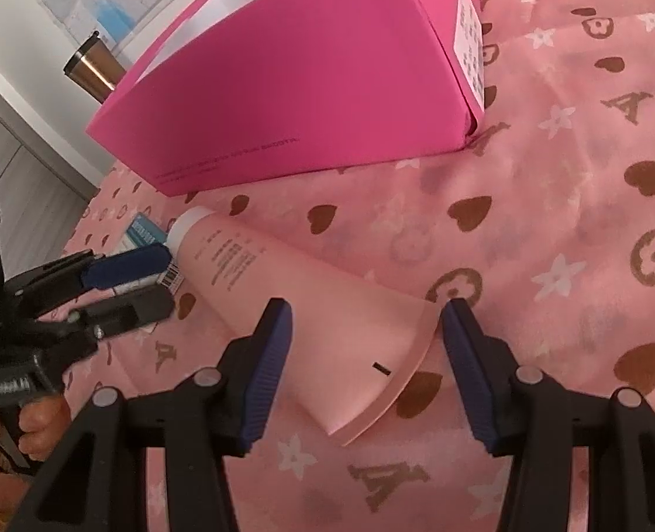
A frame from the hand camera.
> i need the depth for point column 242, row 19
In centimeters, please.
Roughly 11.7 cm from the viewpoint.
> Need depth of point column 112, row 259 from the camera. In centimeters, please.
18.9 cm.
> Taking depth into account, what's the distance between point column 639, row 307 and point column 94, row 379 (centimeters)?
Looks like 34.9 cm.
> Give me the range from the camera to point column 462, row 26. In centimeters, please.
It's about 13.5 cm away.
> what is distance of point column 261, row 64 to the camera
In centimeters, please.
About 13.9 cm from the camera.
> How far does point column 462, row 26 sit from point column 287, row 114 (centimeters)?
Estimated: 9.8 cm.
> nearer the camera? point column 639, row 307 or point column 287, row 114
Looks like point column 639, row 307.
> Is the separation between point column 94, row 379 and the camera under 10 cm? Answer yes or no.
No.
